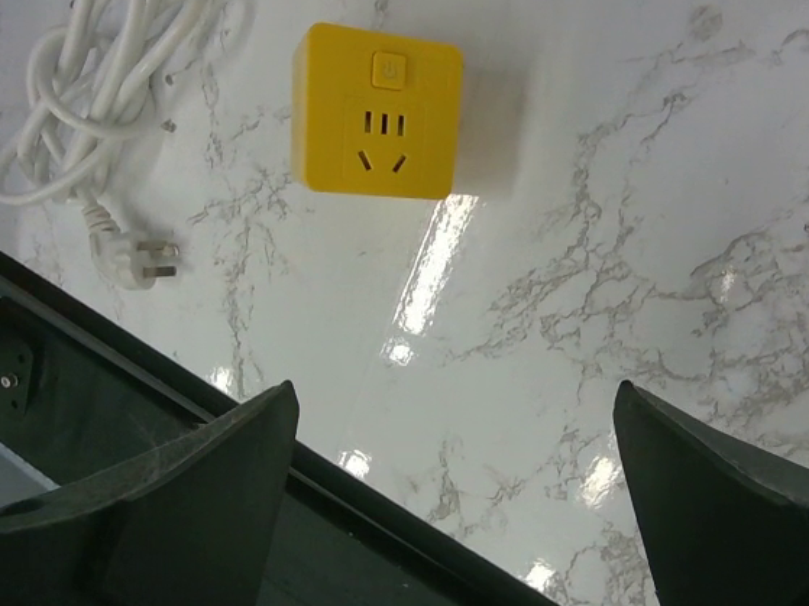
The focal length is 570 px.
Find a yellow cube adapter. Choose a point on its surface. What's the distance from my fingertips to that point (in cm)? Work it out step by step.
Where the fingertips would meet: at (453, 400), depth ≈ 14.9 cm
Yellow cube adapter: at (374, 94), depth ≈ 21.0 cm
Ahead = object depth - fingertip depth = 21.0 - 14.9 = 6.1 cm
Right of the fingertips ≈ -3.0 cm
Down from the fingertips ≈ -10.5 cm
Distance = √(ahead² + right² + down²) = √(6.1² + (-3.0)² + (-10.5)²) = 12.5 cm
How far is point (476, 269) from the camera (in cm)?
28.1
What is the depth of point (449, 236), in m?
0.282
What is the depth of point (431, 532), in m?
0.328
